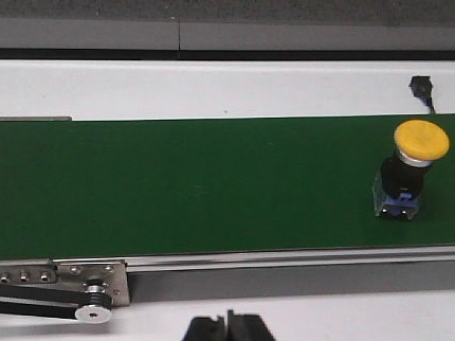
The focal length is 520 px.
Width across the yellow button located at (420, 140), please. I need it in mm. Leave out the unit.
38
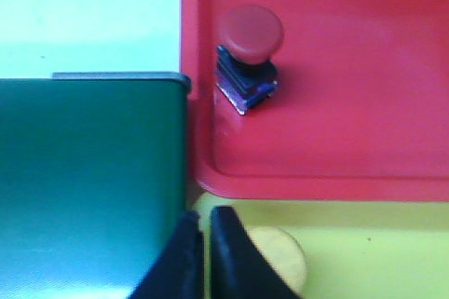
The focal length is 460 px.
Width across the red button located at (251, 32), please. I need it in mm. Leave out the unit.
37
